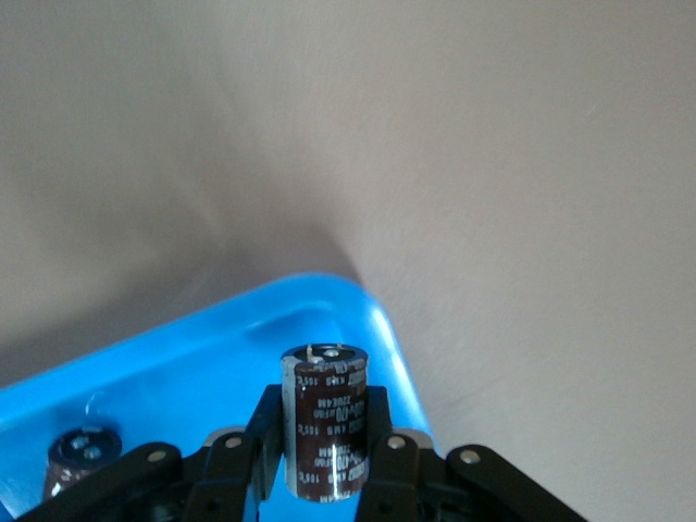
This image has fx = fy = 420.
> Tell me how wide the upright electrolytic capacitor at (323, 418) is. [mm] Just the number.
27
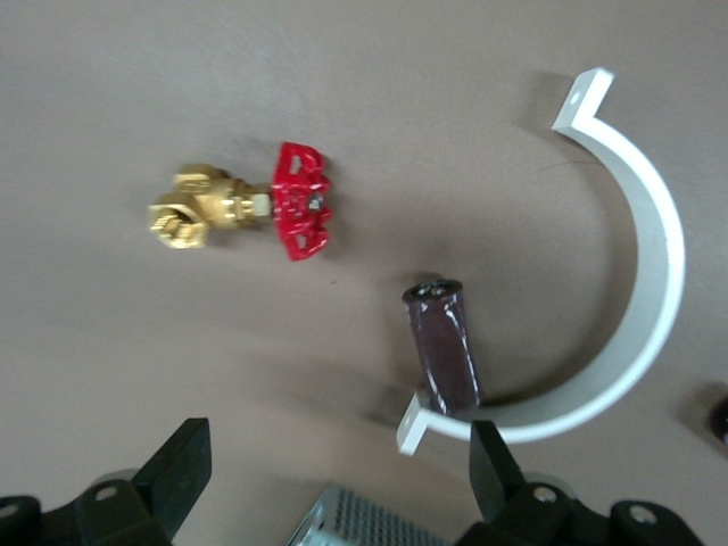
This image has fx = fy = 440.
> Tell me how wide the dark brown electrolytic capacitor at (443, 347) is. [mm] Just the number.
24
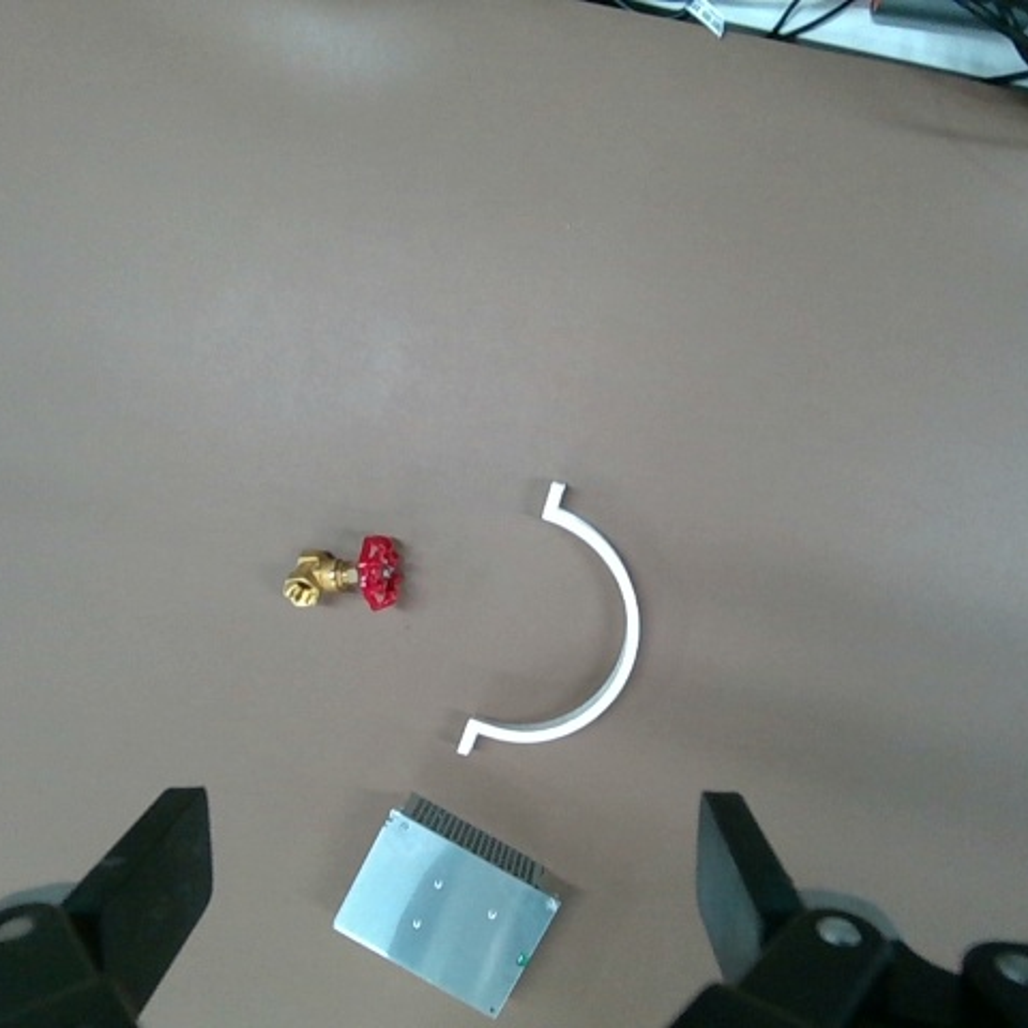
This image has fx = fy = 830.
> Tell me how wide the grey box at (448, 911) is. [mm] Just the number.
131
